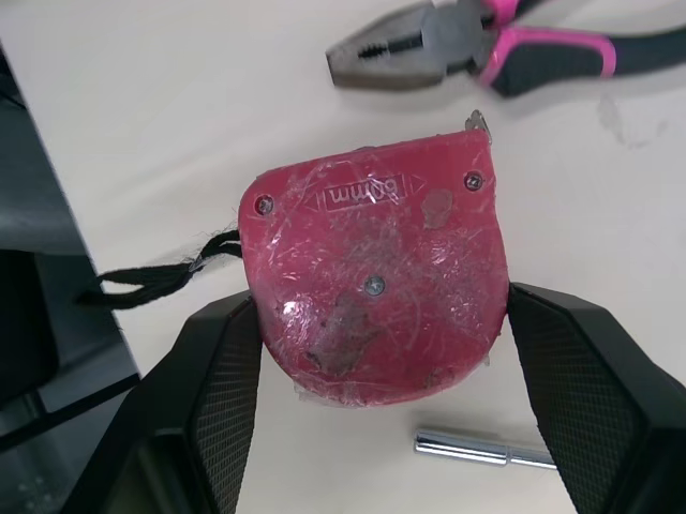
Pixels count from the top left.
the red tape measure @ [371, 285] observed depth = 9 cm.
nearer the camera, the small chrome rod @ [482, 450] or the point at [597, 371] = The point at [597, 371].
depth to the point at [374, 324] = 9 cm.
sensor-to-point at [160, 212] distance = 17 cm.
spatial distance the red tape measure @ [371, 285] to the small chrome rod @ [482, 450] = 10 cm.
